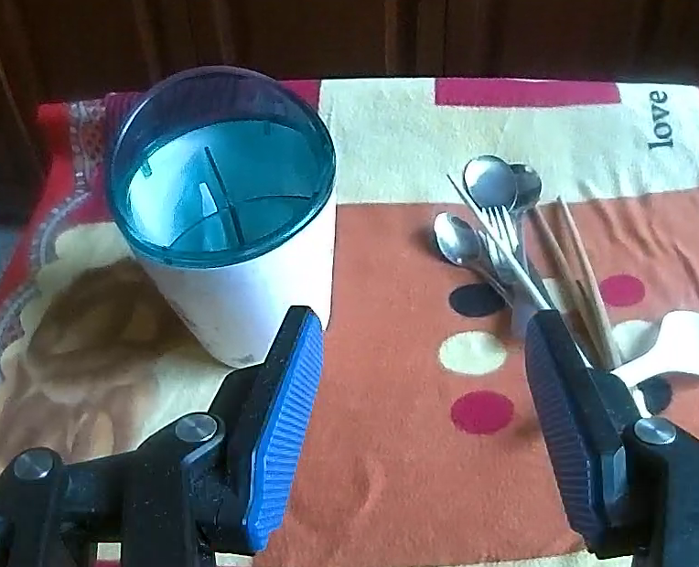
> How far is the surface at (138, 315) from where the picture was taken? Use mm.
The depth is 375 mm.
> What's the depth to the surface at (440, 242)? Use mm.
Around 389 mm.
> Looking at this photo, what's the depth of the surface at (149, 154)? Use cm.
Roughly 30.0 cm from the viewpoint.
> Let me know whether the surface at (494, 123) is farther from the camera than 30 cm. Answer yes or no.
Yes.
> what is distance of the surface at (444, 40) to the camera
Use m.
Depth: 0.795 m.
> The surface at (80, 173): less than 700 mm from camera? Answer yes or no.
Yes.
